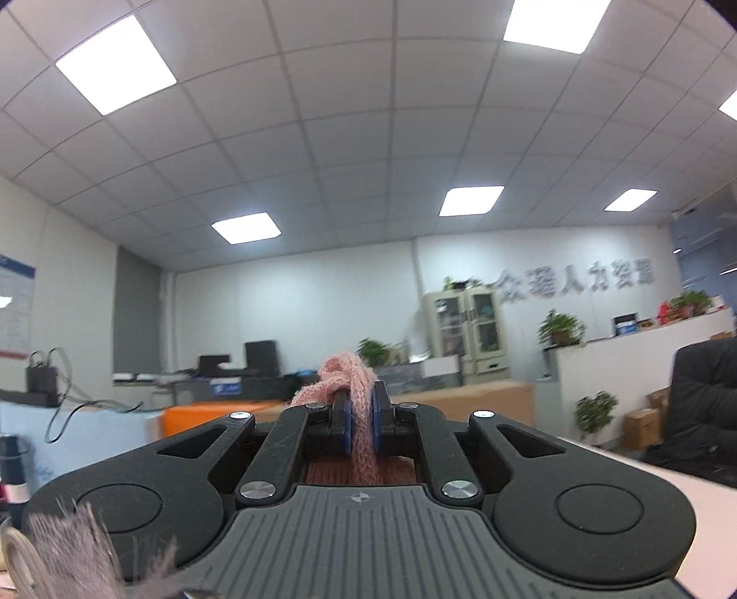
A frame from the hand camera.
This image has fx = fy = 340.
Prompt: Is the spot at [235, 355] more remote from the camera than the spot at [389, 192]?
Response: Yes.

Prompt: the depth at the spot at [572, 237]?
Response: Approximately 4.12 metres.

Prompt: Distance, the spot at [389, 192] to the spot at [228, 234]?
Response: Approximately 1.83 metres.

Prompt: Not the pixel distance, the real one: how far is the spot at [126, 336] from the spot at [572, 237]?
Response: Approximately 5.95 metres.

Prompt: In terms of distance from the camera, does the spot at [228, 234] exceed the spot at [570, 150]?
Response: Yes.

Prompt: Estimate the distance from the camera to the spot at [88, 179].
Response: Approximately 2.03 metres.

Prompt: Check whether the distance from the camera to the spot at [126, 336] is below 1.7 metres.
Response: No.

